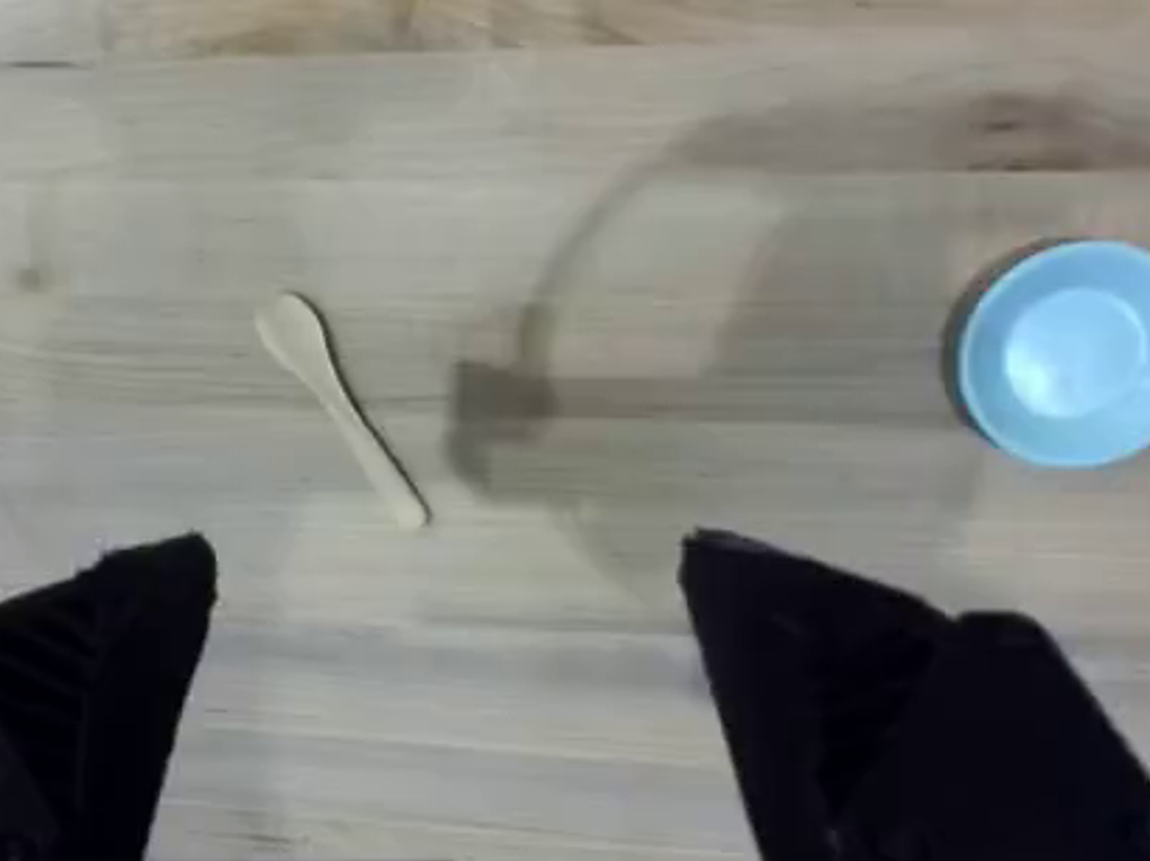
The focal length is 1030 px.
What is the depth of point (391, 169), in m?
0.40
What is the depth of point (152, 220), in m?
0.42
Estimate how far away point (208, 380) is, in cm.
42.7
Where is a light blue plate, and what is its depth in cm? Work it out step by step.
Position in the image: (1086, 323)
Edge pixels: (1082, 242), (1082, 466)
Apparent span = 466 - 242 = 224 px
Actual span ~ 8.0 cm
Depth = focal length * actual span / apparent span = 1030 * 8.0 / 224 = 36.8 cm
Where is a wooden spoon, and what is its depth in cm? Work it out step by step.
Position in the image: (290, 323)
Edge pixels: (272, 304), (428, 513)
Apparent span = sqrt((428 - 272)**2 + (513 - 304)**2) = 261 px
Actual span ~ 10.5 cm
Depth = focal length * actual span / apparent span = 1030 * 10.5 / 261 = 41.4 cm
